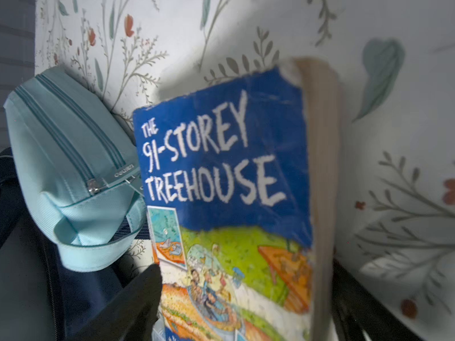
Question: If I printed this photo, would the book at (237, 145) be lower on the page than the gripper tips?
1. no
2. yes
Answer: 1

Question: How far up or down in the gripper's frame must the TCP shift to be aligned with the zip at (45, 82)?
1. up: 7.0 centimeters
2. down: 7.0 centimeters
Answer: 1

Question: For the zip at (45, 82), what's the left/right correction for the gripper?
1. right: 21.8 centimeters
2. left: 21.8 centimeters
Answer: 2

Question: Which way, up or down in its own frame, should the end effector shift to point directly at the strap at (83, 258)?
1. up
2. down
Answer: 2

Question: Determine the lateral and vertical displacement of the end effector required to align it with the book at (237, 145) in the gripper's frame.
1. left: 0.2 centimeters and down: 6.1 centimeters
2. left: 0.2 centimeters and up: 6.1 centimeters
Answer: 2

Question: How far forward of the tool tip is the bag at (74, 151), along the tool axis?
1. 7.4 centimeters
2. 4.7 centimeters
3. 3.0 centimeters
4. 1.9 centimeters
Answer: 1

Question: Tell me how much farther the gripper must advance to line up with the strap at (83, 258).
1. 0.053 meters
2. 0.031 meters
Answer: 2

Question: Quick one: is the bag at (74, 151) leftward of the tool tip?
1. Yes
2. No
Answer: 1

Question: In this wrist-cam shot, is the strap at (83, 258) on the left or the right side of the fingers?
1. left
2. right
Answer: 1

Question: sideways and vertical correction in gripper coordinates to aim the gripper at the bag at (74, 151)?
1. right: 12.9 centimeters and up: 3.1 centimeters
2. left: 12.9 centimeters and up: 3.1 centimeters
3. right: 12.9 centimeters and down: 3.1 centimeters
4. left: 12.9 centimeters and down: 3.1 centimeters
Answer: 2

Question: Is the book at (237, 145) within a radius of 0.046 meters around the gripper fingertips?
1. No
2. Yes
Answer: 1

